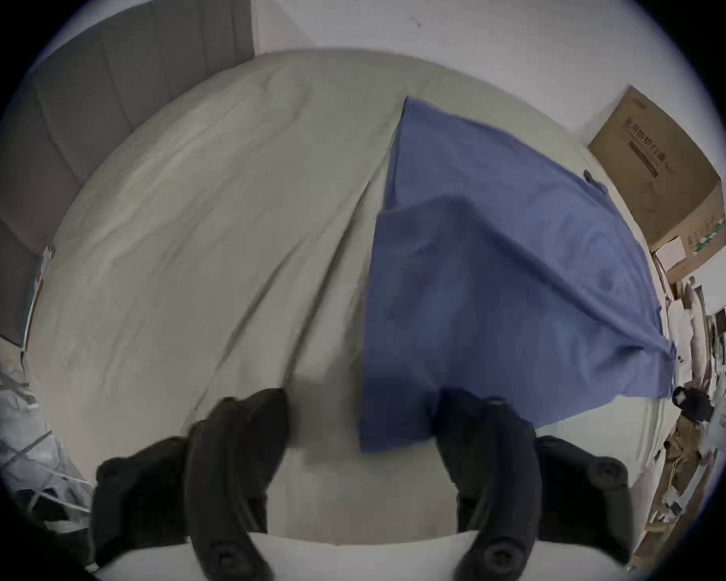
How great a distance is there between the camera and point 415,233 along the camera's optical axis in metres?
0.14

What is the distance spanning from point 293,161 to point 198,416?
7.46 inches

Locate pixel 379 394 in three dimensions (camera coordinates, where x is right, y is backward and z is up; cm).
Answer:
(0.9, -11.9, -5.9)

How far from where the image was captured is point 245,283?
0.12m

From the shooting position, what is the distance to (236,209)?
136 mm

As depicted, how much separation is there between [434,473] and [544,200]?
12.31 inches

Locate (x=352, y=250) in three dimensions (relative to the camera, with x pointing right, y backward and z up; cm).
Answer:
(-0.6, -13.1, 2.3)

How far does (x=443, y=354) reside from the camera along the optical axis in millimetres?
139

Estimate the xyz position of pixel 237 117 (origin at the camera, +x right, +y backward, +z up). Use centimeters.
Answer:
(-15.4, -19.6, 21.5)

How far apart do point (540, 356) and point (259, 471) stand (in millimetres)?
205

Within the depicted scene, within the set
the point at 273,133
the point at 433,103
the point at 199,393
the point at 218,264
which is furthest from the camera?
the point at 433,103

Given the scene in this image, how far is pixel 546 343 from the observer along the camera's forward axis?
0.478 ft

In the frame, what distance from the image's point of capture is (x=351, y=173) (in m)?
0.16

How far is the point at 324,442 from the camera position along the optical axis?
9.2 centimetres

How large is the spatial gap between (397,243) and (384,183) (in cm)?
5.5

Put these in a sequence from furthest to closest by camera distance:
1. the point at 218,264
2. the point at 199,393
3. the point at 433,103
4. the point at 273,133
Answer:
the point at 433,103, the point at 273,133, the point at 218,264, the point at 199,393

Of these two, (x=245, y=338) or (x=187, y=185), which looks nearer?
(x=245, y=338)

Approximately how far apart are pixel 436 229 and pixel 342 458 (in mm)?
144

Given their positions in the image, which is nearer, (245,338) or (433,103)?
(245,338)

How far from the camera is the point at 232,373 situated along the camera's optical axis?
0.10 metres

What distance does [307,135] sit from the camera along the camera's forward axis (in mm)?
178

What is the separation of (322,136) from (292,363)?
0.20 meters

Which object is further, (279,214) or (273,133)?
(273,133)
